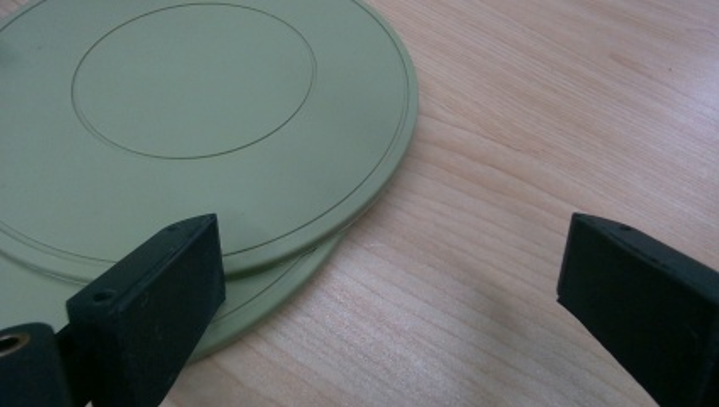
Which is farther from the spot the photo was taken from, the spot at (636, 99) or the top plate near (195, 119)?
spot at (636, 99)

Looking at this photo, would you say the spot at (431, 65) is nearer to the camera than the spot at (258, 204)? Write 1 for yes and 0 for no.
0

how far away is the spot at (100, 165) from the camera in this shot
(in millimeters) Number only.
98

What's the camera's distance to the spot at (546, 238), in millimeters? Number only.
130

